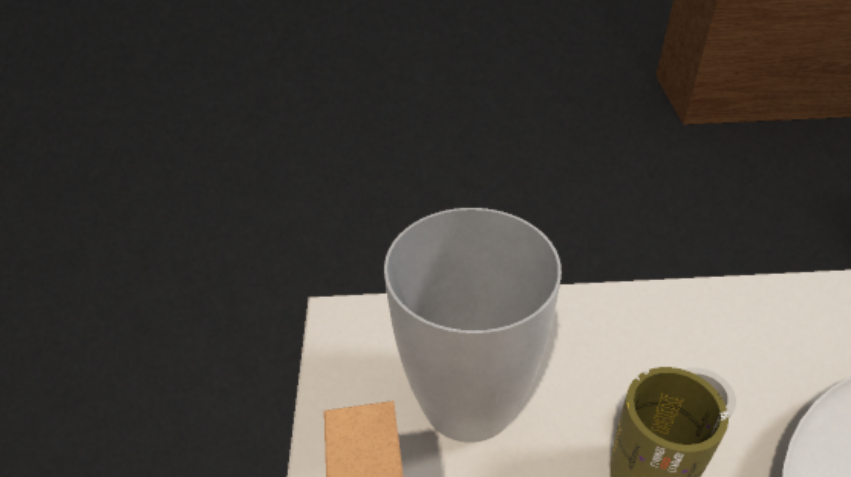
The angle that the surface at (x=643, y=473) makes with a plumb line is 2 deg.
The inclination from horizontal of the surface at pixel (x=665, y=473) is 89 deg.
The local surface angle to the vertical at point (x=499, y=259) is 3 deg.
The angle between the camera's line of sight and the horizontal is 43 deg.
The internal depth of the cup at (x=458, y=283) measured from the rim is 12 centimeters.
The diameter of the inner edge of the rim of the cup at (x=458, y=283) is 9 centimeters.
